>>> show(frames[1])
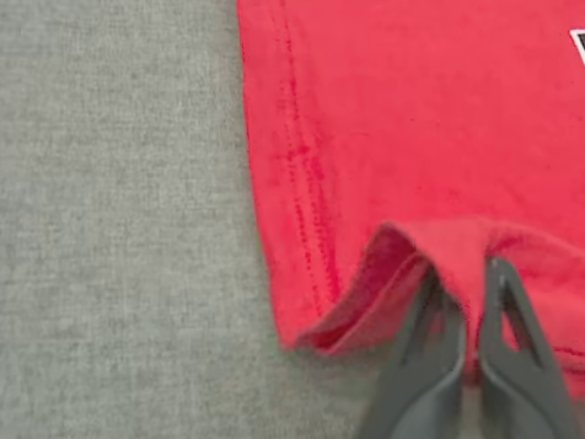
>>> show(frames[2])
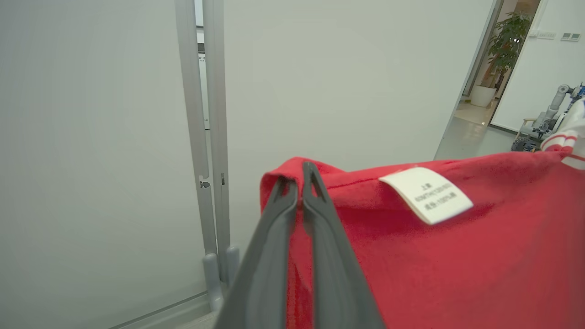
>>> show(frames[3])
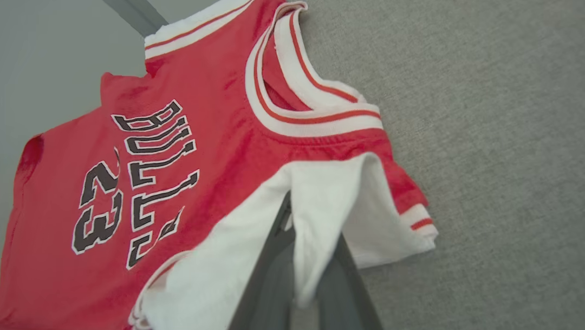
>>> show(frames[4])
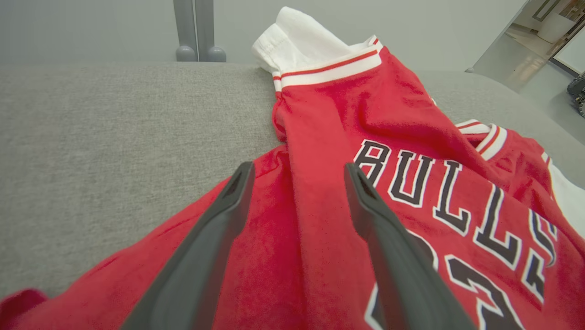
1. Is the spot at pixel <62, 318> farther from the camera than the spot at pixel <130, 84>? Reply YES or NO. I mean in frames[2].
YES.
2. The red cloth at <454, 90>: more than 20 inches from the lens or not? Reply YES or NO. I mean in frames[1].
NO.
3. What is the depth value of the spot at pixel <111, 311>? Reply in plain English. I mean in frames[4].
The spot at pixel <111, 311> is at a depth of 3.3 inches.
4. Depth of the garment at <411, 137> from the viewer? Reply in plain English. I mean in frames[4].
The distance between the camera and the garment at <411, 137> comes out to 7.4 inches.
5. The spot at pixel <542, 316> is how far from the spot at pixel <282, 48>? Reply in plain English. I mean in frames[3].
Straight-line distance, the spot at pixel <282, 48> to the spot at pixel <542, 316>: 8.7 inches.
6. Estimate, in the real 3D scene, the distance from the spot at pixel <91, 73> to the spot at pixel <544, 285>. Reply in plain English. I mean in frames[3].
In the real scene, the spot at pixel <91, 73> and the spot at pixel <544, 285> are separated by 35.6 inches, point to point.
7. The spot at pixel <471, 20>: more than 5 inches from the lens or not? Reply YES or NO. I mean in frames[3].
YES.
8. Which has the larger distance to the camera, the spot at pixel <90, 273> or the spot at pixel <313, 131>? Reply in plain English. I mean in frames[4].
Between the spot at pixel <313, 131> and the spot at pixel <90, 273>, the one that lies farther from the camera is the spot at pixel <313, 131>.
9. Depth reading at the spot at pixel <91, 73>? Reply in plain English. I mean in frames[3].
The picture puts the spot at pixel <91, 73> at a depth of 27.2 inches.
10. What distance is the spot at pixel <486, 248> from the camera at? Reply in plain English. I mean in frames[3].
The camera sees the spot at pixel <486, 248> at a depth of 4.7 inches.
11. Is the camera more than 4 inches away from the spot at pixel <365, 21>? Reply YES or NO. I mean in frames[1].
YES.
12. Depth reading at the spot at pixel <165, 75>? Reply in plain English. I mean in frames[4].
The scene depth at the spot at pixel <165, 75> is 8.3 inches.
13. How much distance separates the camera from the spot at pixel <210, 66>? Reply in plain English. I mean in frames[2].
Along the camera's viewing axis, the spot at pixel <210, 66> is 17.7 inches out.
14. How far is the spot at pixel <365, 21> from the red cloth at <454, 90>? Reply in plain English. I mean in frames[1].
Going straight from the spot at pixel <365, 21> to the red cloth at <454, 90> covers 1.8 inches.
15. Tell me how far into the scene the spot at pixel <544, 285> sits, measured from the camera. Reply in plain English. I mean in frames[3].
The spot at pixel <544, 285> has a depth from the camera of 4.2 inches.
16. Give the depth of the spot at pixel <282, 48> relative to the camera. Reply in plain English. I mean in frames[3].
The z-distance from the camera to the spot at pixel <282, 48> is 8.4 inches.
